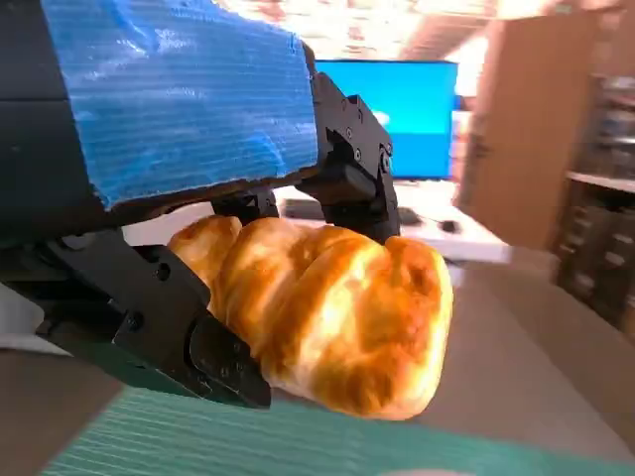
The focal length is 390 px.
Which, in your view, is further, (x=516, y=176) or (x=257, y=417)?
(x=516, y=176)

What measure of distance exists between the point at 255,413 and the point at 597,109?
9.978 feet

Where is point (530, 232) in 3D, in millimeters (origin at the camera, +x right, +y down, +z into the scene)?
(1625, -60, 2936)

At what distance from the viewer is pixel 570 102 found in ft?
8.66

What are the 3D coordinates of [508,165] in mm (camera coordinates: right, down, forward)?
(1487, -584, 2995)

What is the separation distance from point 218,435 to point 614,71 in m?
3.12

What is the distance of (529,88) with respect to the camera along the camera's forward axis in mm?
2819

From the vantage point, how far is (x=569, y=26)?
2.59 m

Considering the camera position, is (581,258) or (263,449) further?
(581,258)

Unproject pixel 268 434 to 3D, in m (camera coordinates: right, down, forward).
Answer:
(-0.048, 0.194, 0.386)

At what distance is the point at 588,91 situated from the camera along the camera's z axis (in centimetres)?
255.7

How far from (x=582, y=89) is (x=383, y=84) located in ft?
7.24

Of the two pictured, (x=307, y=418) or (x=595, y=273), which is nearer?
(x=307, y=418)

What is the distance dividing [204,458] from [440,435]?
0.785 feet

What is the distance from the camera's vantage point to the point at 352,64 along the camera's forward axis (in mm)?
1145

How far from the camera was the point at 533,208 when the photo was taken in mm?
2898

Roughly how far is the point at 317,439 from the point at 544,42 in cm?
323.4

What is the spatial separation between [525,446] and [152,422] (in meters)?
0.39

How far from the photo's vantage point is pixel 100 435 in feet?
1.20

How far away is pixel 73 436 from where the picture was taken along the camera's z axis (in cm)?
36.5

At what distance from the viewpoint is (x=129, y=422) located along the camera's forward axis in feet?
1.27
